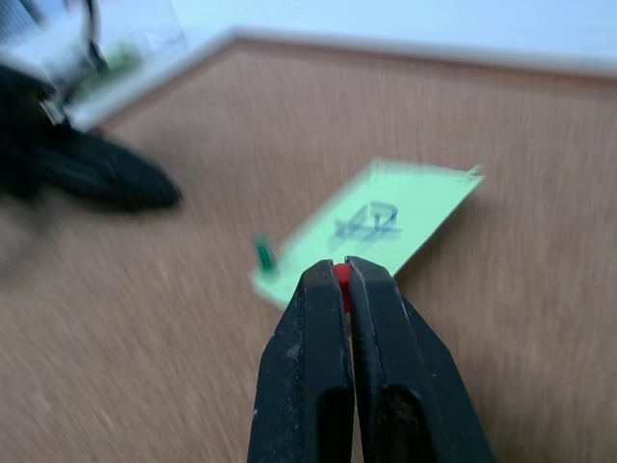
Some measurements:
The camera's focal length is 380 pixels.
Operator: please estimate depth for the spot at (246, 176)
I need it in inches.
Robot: 7.6in.
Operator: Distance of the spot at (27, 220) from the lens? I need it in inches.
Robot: 8.2in.
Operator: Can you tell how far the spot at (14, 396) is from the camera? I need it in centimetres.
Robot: 13.3cm.
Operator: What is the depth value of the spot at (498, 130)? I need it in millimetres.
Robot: 174mm.
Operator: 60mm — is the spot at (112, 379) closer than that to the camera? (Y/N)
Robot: N.
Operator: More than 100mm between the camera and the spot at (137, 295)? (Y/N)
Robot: Y.
